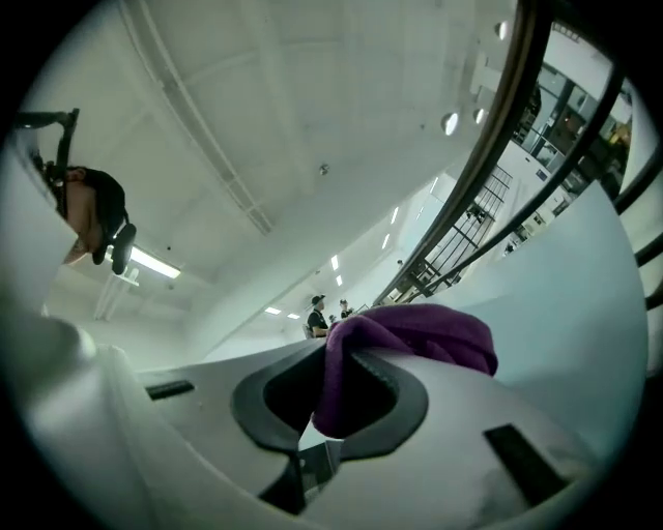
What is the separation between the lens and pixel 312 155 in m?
2.537

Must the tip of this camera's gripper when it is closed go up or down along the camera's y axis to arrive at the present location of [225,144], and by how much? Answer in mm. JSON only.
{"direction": "up", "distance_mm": 1675}

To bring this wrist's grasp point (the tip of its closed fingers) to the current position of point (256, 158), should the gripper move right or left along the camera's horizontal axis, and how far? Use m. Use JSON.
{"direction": "left", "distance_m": 1.191}

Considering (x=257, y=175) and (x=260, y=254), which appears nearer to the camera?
(x=257, y=175)

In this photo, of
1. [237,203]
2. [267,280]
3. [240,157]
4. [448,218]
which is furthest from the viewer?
[267,280]

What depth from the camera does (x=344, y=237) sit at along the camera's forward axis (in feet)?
9.499

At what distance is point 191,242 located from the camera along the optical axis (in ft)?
6.894

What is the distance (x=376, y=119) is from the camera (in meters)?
2.447

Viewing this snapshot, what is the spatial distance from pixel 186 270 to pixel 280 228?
2.022 metres

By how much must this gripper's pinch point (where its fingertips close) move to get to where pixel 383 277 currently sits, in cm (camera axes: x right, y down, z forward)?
(215.2, 65.7, 620.6)

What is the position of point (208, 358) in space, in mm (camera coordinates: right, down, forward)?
(-2779, 2198, 2605)

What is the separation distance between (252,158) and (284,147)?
56.7 centimetres

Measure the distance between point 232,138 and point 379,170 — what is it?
296.3cm

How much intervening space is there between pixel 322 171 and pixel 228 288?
2.814 m

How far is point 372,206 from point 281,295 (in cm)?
252.8

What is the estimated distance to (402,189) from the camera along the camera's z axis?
10.529 ft

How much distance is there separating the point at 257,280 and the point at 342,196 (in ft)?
8.020

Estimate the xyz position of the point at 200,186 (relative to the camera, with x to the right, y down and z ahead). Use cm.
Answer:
(-188.9, -106.3, 170.7)

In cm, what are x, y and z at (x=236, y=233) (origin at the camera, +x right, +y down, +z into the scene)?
(-182.7, -52.7, 267.7)

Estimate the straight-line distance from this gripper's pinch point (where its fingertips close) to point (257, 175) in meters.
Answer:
2.890

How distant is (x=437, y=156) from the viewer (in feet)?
10.961

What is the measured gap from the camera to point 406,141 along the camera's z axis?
305.5 centimetres

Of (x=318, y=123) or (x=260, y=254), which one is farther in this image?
(x=260, y=254)

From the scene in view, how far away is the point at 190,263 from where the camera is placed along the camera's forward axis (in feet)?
7.497

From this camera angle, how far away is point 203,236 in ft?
7.280

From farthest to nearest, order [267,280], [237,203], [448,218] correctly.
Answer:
[267,280] → [237,203] → [448,218]
